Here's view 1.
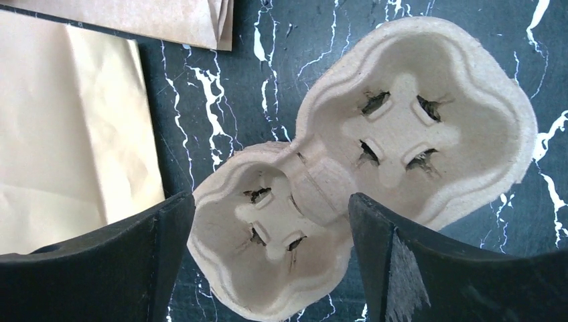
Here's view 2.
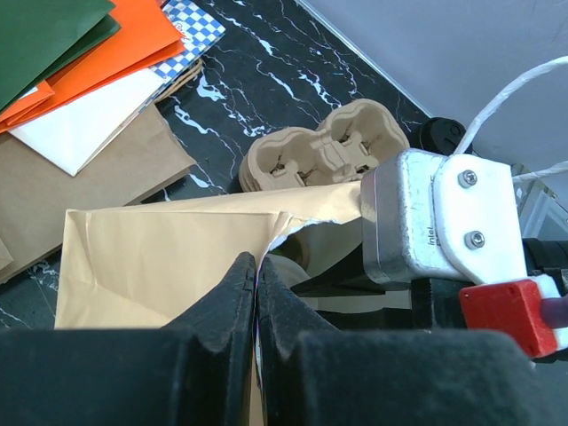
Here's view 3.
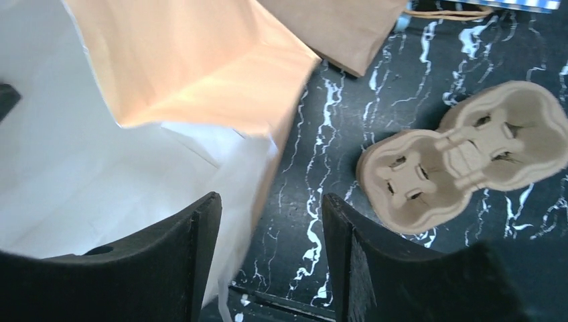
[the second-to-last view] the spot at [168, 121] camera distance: 47.2 centimeters.
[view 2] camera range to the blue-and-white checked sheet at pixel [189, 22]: 47.6 centimeters.
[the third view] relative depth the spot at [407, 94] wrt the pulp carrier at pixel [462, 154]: 7.9 centimeters.
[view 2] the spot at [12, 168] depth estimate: 36.0 centimeters.
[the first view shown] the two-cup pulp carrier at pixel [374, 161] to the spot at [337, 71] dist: 7.4 centimeters.
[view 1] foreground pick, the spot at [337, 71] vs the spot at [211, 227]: The spot at [337, 71].
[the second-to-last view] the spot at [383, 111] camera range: 49.2 centimeters.
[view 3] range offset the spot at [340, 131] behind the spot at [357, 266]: 32.3 centimeters.
